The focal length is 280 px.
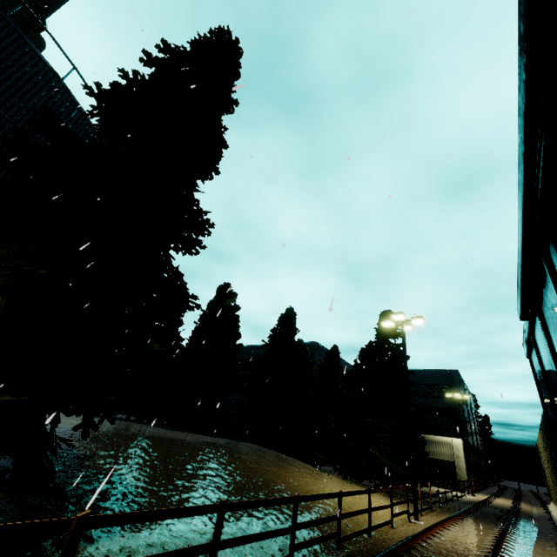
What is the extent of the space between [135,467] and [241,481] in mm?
4113

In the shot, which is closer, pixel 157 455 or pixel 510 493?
pixel 157 455

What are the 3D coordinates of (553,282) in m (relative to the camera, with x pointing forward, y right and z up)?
(2.66, 2.63, -0.04)

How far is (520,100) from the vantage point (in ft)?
6.22

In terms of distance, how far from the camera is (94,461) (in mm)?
8562

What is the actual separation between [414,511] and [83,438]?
14825 mm

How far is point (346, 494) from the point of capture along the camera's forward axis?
9.07m

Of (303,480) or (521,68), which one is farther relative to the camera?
(303,480)

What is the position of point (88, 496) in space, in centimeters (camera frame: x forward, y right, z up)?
(630, -430, -494)

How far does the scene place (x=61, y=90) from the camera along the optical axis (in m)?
11.3

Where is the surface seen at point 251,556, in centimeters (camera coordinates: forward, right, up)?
(611, -58, -610)

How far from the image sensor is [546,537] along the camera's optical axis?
47.2 feet

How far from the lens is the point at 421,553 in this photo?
28.2ft

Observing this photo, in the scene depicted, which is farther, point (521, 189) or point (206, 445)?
point (206, 445)

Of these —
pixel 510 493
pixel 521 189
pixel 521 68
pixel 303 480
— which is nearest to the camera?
pixel 521 68

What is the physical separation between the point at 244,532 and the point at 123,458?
5.42 meters

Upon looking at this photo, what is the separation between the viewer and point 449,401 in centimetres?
4191

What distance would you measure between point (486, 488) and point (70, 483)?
6010 centimetres

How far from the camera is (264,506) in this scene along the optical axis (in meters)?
6.14

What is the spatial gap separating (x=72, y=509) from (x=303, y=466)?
17069 mm

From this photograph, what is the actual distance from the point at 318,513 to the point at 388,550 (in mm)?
2778

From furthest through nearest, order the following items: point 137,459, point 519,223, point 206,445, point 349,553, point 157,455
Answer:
1. point 206,445
2. point 157,455
3. point 137,459
4. point 349,553
5. point 519,223

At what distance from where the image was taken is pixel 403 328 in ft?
56.6
